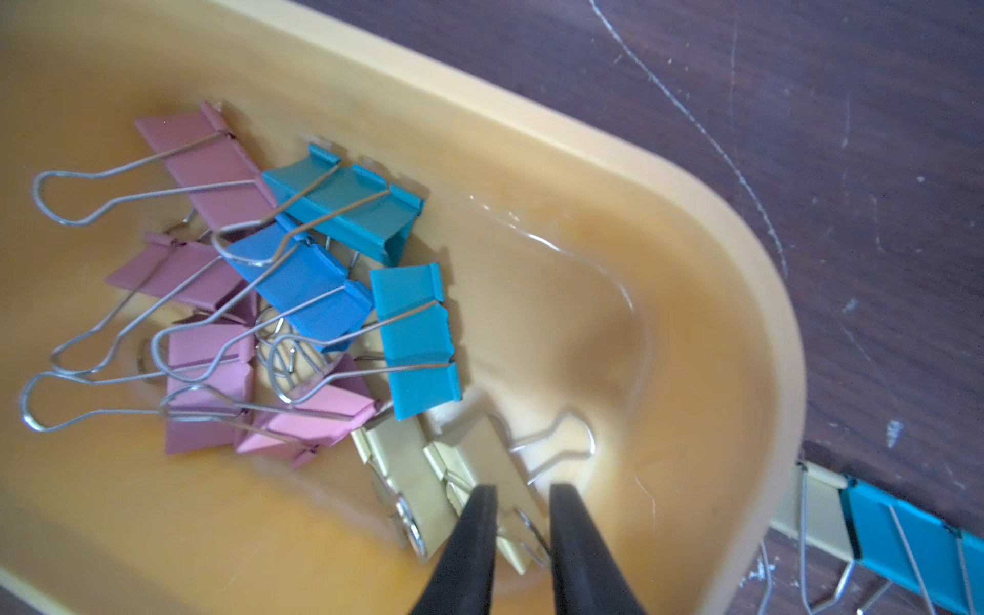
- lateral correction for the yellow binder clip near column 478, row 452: Left.
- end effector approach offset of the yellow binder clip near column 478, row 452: 1.4 inches.
